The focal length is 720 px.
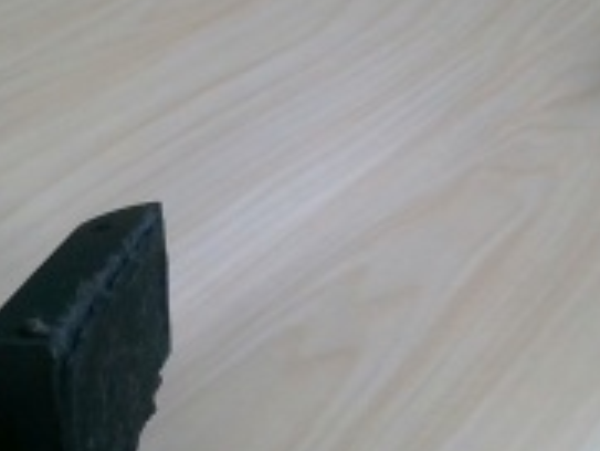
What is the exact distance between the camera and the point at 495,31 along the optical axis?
15.54 inches

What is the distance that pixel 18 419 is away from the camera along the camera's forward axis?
0.07 meters

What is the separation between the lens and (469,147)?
0.35 meters

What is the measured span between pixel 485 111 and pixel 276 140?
11.2 centimetres

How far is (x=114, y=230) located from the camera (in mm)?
90

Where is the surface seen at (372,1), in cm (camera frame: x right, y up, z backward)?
(4.0, 12.2, -38.8)

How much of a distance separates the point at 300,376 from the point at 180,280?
6.0 cm

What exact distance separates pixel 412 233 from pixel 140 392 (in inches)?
9.40

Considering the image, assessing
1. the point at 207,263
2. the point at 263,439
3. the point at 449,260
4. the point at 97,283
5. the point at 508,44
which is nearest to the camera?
the point at 97,283

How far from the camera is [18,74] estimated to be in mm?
322

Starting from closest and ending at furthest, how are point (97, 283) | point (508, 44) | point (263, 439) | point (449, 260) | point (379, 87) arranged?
point (97, 283) < point (263, 439) < point (449, 260) < point (379, 87) < point (508, 44)

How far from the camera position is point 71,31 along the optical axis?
33.9 centimetres

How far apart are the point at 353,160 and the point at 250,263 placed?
0.07 m

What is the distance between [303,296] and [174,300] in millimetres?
51

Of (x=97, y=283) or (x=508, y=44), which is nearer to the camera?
(x=97, y=283)

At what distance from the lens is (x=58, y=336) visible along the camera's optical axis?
6.9cm

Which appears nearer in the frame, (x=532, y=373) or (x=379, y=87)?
(x=532, y=373)

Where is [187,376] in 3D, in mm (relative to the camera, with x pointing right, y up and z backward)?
(-41, -55, -267)

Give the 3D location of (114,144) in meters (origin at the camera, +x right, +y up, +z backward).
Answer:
(-0.079, 0.035, -0.313)

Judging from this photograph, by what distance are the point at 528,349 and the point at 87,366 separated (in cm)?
25.7

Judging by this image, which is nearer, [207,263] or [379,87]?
[207,263]

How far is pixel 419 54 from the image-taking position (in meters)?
0.37

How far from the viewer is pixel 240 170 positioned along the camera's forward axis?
1.039ft
